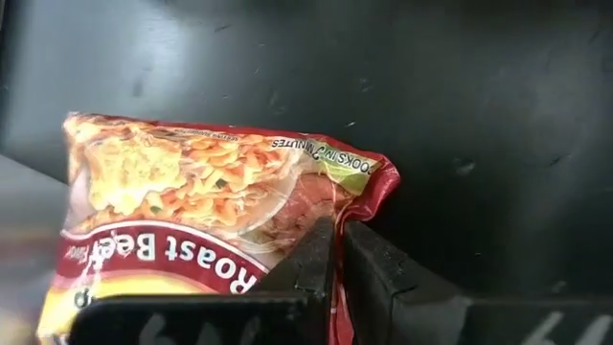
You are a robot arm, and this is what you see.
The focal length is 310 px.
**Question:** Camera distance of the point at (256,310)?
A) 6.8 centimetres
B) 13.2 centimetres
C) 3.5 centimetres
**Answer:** C)

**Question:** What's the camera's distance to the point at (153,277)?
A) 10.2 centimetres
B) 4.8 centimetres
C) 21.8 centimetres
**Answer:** A)

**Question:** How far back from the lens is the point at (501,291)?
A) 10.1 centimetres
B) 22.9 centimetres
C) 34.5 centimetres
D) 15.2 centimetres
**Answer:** A)

